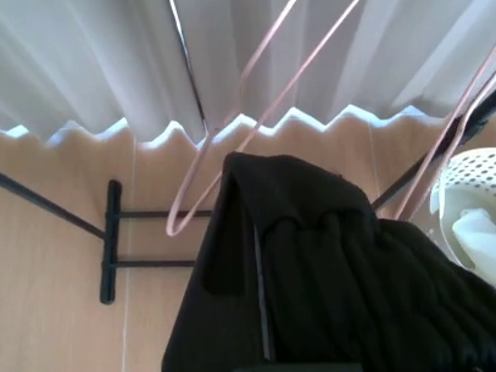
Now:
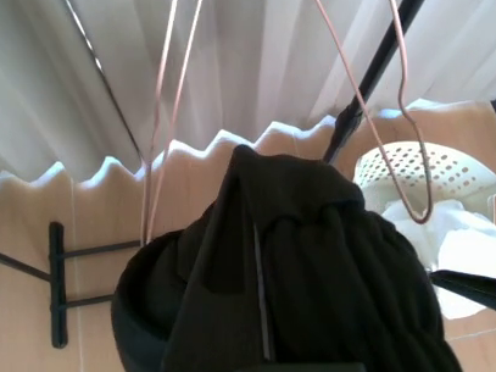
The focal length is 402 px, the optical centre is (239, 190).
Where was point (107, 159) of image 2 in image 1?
[172, 123]
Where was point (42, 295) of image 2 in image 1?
[94, 252]
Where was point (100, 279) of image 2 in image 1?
[152, 244]
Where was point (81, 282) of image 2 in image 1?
[133, 244]
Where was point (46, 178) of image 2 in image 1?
[111, 133]
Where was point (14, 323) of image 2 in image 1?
[66, 273]
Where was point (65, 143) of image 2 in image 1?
[133, 102]
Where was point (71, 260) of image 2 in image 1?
[126, 221]
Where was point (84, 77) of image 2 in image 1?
[161, 39]
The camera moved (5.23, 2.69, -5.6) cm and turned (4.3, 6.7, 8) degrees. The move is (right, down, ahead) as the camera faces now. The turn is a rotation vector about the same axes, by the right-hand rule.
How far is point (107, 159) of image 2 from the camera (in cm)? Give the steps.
In image 1: (172, 123)
Lens distortion: small
With the camera's turn undone = (172, 123) rotated by (-4.3, -6.7, -8) degrees = (117, 166)
Shift in x = 117 - 107 = 10 px
Pixels from centre = 117 - 239 = -122 px
Depth = (focal length * move right - pixels from centre * move ahead) / shift = (402 * 5.23 - (-122) * (-5.6)) / 10 = (2102.46 - 683.2) / 10 = 1419.26 / 10 = 141.9 cm
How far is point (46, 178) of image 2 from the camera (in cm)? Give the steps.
In image 1: (111, 133)
Lens distortion: small
With the camera's turn undone = (111, 133) rotated by (-4.3, -6.7, -8) degrees = (53, 184)
Shift in x = 53 - 46 = 7 px, too small to triangulate
Estimated depth: about 141.2 cm
